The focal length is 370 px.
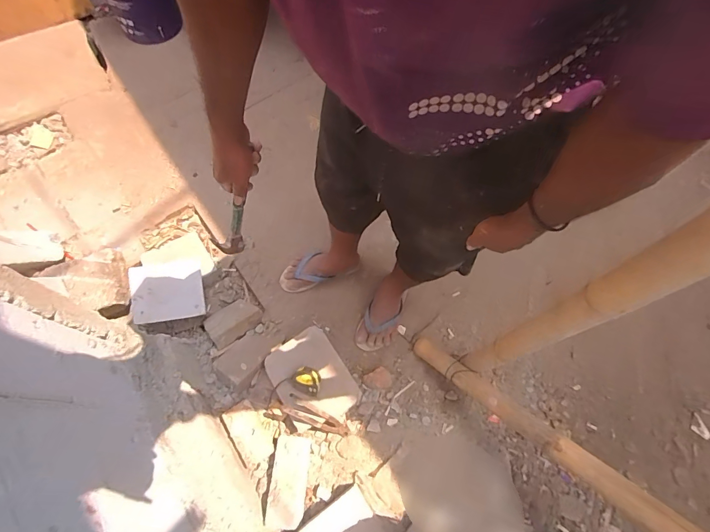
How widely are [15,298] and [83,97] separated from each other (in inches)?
53.68

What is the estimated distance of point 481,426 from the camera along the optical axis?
107.4 cm

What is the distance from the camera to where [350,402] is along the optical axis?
1.006 m

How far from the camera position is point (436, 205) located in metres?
0.585

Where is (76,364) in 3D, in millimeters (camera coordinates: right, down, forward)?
(-420, 149, 543)

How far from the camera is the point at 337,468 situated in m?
0.976

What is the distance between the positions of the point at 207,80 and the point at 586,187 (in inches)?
17.21

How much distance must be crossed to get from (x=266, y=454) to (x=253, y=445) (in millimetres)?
43

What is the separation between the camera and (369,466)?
0.969m

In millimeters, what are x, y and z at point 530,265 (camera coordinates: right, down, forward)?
(597, -4, 1327)

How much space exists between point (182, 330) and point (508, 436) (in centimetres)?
99.2

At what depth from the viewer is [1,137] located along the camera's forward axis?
52.43 inches

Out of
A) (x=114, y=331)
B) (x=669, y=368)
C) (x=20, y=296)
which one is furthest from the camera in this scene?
(x=669, y=368)

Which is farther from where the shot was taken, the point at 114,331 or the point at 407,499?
the point at 407,499

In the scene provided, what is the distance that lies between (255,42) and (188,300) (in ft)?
2.749

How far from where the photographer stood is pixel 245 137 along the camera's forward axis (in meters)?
0.537

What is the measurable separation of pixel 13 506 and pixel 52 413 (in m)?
0.154

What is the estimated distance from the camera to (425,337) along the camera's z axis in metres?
1.140

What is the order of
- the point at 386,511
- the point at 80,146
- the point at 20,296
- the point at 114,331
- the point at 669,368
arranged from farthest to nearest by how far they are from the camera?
the point at 80,146 > the point at 669,368 > the point at 386,511 > the point at 114,331 > the point at 20,296

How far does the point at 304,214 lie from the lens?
1.326 m

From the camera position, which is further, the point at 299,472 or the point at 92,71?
the point at 92,71

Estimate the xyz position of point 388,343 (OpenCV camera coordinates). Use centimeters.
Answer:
(9.6, 23.3, 114.2)

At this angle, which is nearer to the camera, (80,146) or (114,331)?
(114,331)
